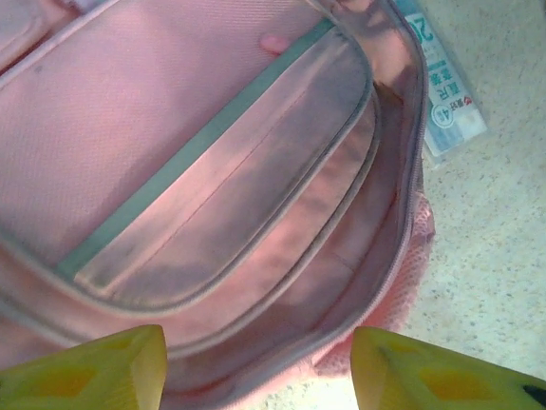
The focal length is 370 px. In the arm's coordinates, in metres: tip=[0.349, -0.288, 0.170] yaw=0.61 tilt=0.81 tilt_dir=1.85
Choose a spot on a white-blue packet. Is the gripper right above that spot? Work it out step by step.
White-blue packet: pixel (447, 97)
Going straight down, the gripper lands at: (193, 331)
Offset right in the picture: about 0.232 m
Offset up in the picture: about 0.205 m
Picture right, in the arm's axes = (cos(yaw), sin(yaw)) = (cos(0.61), sin(0.61)) = (0.820, 0.573)
Picture up, in the arm's axes = (-sin(yaw), cos(yaw)) = (-0.573, 0.820)
Move = offset right * picture right + offset up * picture up = 0.232 * (0.820, 0.573) + 0.205 * (-0.573, 0.820) = (0.073, 0.301) m
Goal = tip + move = (0.349, -0.288) + (0.073, 0.301) = (0.422, 0.013) m
Distance to move = sqrt(0.073^2 + 0.301^2) = 0.310 m
Lined up (within 0.02 m)? 0.310 >= 0.02, so no
